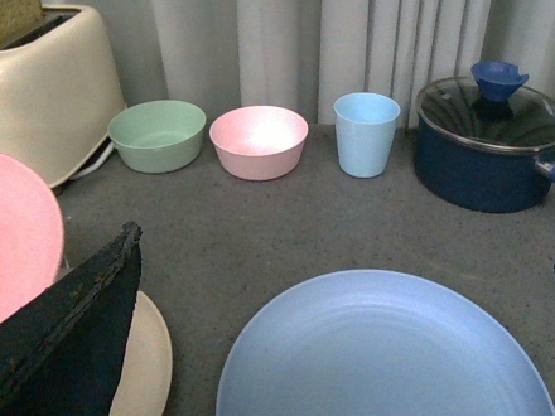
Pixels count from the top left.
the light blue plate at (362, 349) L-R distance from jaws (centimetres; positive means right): 3.8
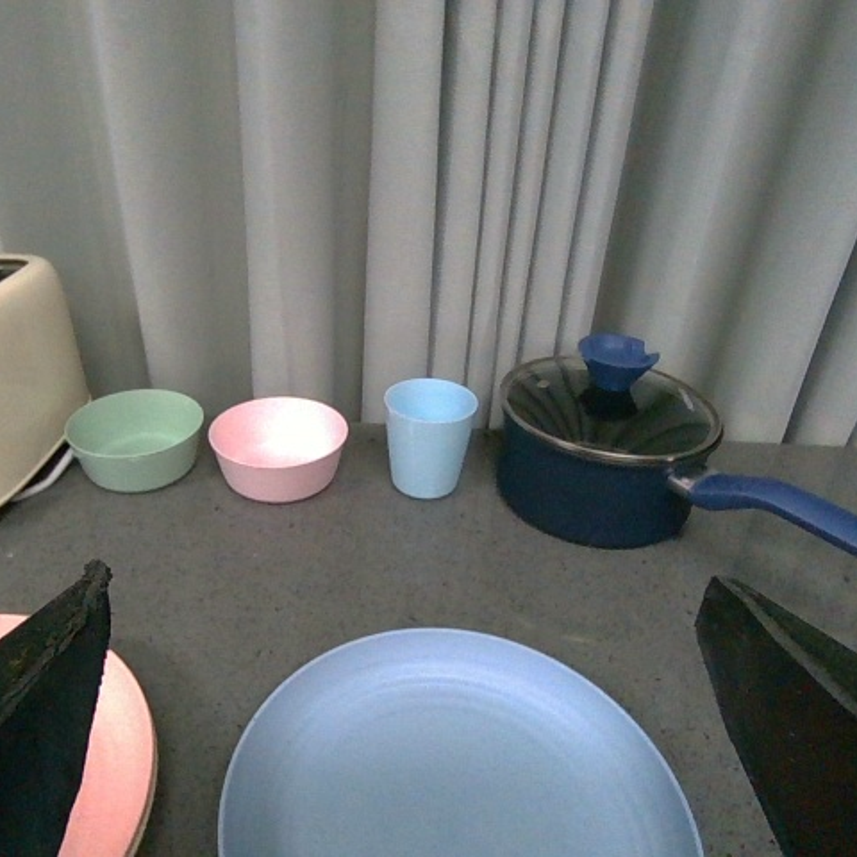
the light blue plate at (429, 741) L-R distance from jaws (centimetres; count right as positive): 4.1
